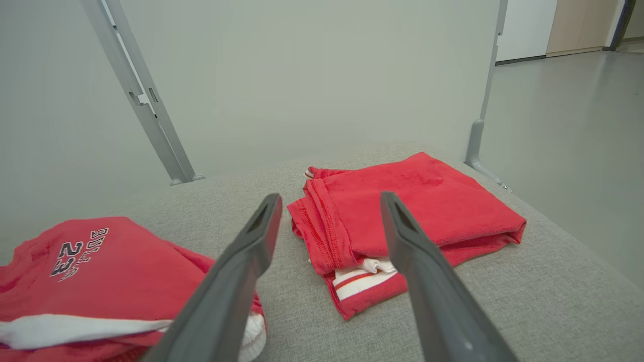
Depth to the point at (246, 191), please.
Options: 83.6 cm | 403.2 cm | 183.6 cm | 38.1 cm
38.1 cm
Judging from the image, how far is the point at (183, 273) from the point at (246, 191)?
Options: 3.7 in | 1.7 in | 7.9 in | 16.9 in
7.9 in
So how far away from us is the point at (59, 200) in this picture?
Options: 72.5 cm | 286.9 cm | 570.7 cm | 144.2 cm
72.5 cm
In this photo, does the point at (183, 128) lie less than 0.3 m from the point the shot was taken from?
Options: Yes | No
No
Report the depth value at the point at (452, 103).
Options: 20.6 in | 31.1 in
31.1 in
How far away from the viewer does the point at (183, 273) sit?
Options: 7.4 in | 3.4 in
7.4 in
